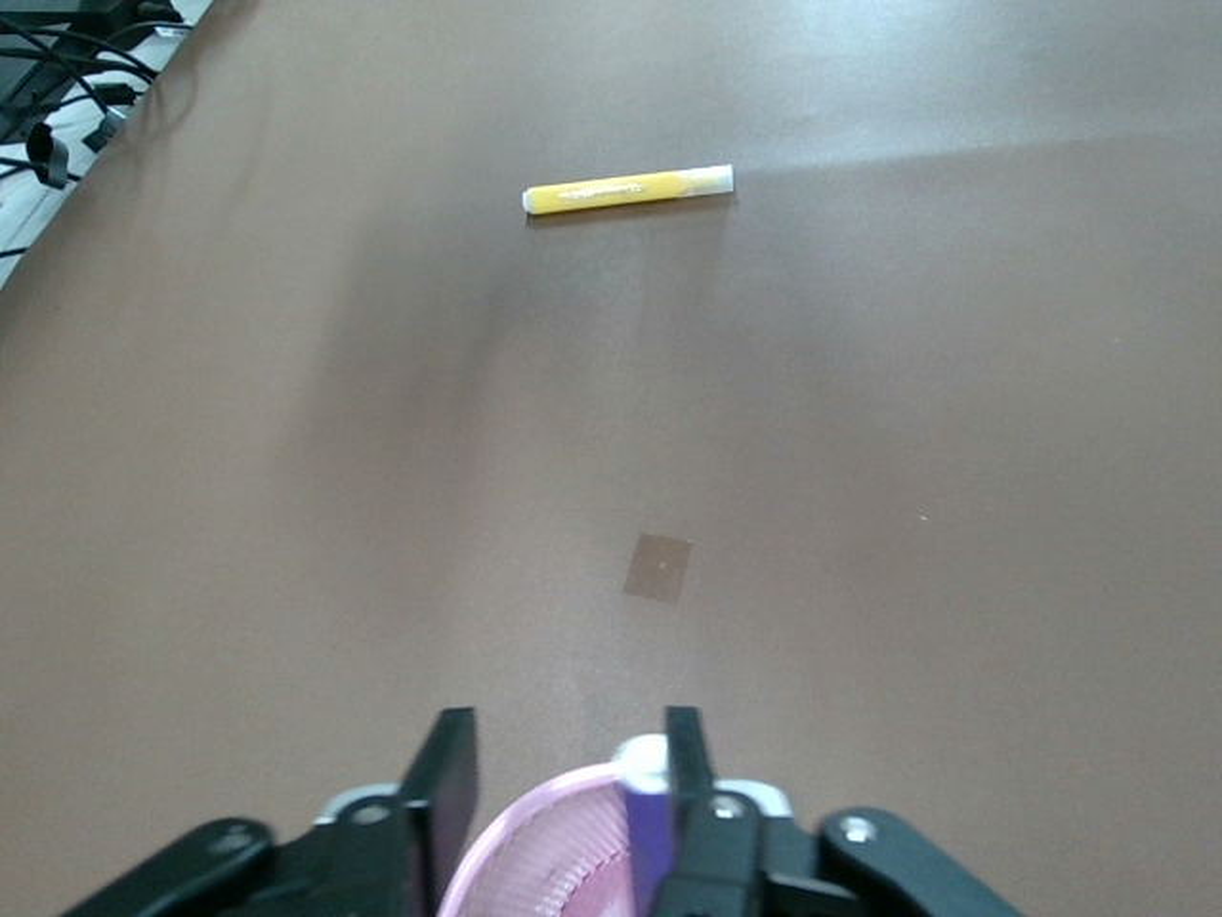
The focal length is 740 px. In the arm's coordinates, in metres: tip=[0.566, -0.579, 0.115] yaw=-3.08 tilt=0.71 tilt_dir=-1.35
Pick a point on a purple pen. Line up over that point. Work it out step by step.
Purple pen: at (648, 843)
Where the gripper would land: (596, 778)
Offset right in the image: about 0.014 m
Offset up in the image: about -0.017 m
Image right, in the arm's axes = (cos(yaw), sin(yaw)) = (cos(-3.08), sin(-3.08)) = (-0.998, -0.062)
Image up, in the arm's axes = (-sin(yaw), cos(yaw)) = (0.062, -0.998)
Move = offset right * image right + offset up * image up = 0.014 * (-0.998, -0.062) + (-0.017) * (0.062, -0.998) = (-0.015, 0.016) m
New position = tip + move = (0.566, -0.579) + (-0.015, 0.016) = (0.551, -0.563) m
Distance to move = sqrt((-0.015)^2 + 0.016^2) = 0.022 m
Lined up before moving (within 0.02 m)? 0.022 >= 0.02, so no
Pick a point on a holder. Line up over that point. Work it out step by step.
Holder: at (554, 860)
Where the gripper would land: (596, 778)
Offset right in the image: about -0.013 m
Offset up in the image: about -0.017 m
Image right, in the arm's axes = (cos(yaw), sin(yaw)) = (cos(-3.08), sin(-3.08)) = (-0.998, -0.062)
Image up, in the arm's axes = (-sin(yaw), cos(yaw)) = (0.062, -0.998)
Move = offset right * image right + offset up * image up = -0.013 * (-0.998, -0.062) + (-0.017) * (0.062, -0.998) = (0.012, 0.018) m
New position = tip + move = (0.566, -0.579) + (0.012, 0.018) = (0.578, -0.561) m
Distance to move = sqrt(0.012^2 + 0.018^2) = 0.022 m
Lined up before moving (within 0.02 m)? 0.022 >= 0.02, so no
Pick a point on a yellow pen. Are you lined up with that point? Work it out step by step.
Yellow pen: at (629, 190)
Where the gripper would land: (596, 778)
Offset right in the image: about 0.007 m
Offset up in the image: about 0.365 m
Image right, in the arm's axes = (cos(yaw), sin(yaw)) = (cos(-3.08), sin(-3.08)) = (-0.998, -0.062)
Image up, in the arm's axes = (-sin(yaw), cos(yaw)) = (0.062, -0.998)
Move = offset right * image right + offset up * image up = 0.007 * (-0.998, -0.062) + 0.365 * (0.062, -0.998) = (0.016, -0.365) m
New position = tip + move = (0.566, -0.579) + (0.016, -0.365) = (0.582, -0.944) m
Distance to move = sqrt(0.016^2 + (-0.365)^2) = 0.365 m
Lined up (within 0.02 m)? 0.365 >= 0.02, so no
